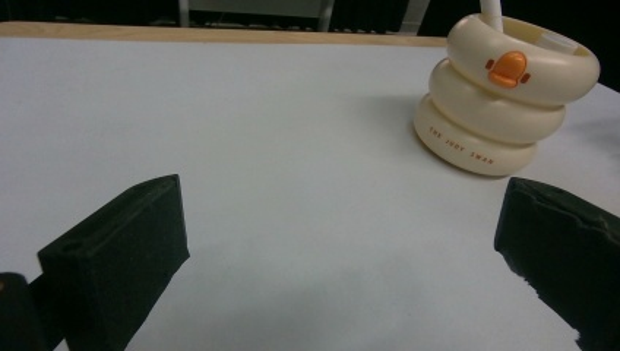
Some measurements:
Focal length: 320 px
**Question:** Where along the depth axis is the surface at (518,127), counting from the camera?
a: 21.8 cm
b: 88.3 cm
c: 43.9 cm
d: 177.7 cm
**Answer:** a

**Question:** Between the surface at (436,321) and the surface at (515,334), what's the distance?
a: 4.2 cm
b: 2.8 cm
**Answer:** a

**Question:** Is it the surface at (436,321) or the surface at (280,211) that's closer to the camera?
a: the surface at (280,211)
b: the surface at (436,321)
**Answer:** b

